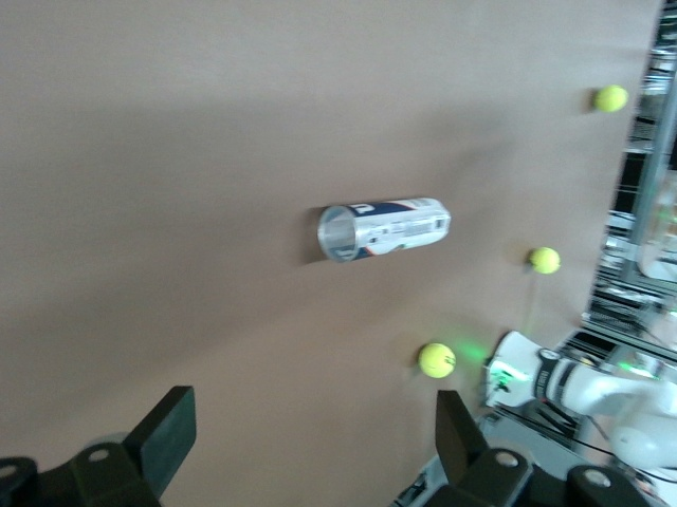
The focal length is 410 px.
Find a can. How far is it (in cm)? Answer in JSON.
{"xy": [367, 229], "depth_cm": 52.7}
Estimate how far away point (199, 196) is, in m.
0.436
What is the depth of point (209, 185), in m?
0.441
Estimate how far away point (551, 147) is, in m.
0.987
